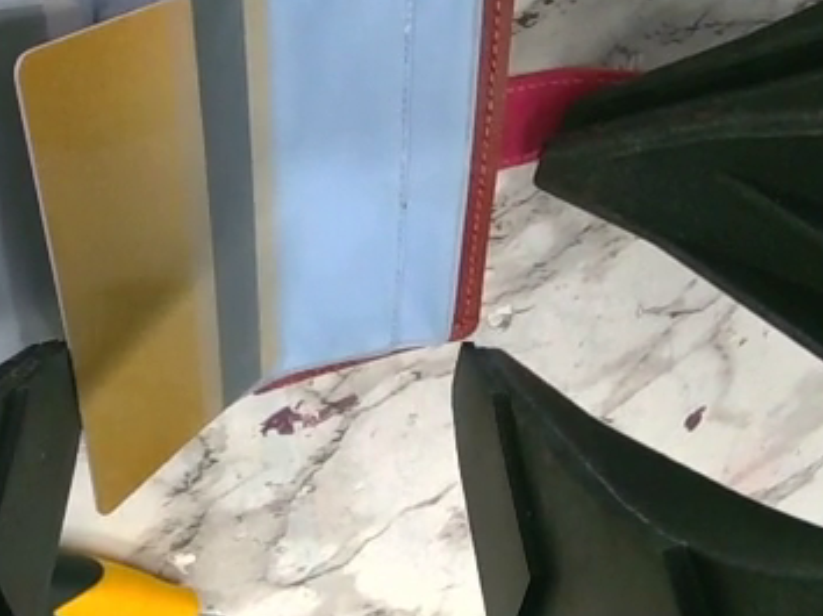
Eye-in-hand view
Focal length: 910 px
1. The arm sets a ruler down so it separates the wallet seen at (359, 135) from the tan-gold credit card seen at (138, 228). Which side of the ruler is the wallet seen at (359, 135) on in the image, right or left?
right
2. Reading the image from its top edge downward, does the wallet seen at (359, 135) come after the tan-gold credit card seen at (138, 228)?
no
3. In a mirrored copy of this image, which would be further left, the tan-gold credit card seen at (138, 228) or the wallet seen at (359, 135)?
the wallet
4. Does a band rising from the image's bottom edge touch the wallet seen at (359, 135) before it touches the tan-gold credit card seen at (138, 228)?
no
